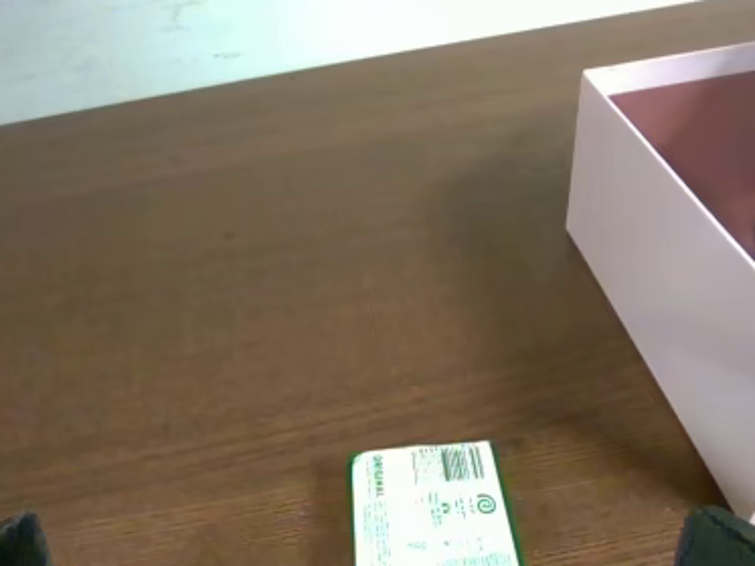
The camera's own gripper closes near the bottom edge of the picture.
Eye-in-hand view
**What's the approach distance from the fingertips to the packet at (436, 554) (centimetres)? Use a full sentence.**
Measured along the approach axis, the fingertips are short of the packet at (436, 554) by 9.0 centimetres.

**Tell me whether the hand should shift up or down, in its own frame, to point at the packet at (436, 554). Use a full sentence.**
For pointing at the packet at (436, 554), the required vertical shift in gripper coordinates is down.

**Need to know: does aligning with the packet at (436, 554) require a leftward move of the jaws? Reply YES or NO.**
NO

